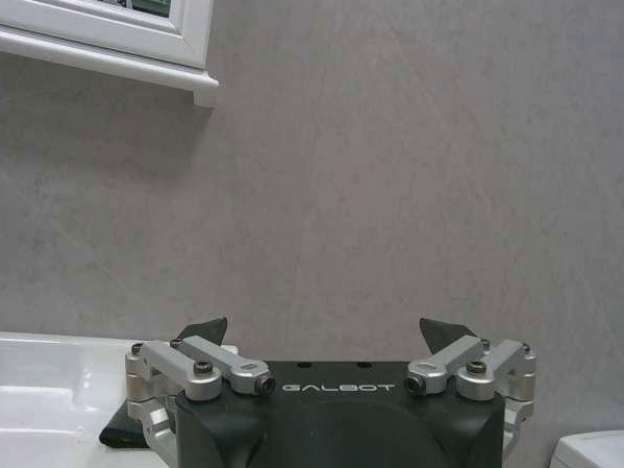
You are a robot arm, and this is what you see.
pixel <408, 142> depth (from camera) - 71.4 cm.
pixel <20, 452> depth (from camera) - 46.0 cm.
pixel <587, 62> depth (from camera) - 78.5 cm.
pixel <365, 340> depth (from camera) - 73.9 cm.
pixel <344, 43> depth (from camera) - 65.6 cm.
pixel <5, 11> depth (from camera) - 43.6 cm.
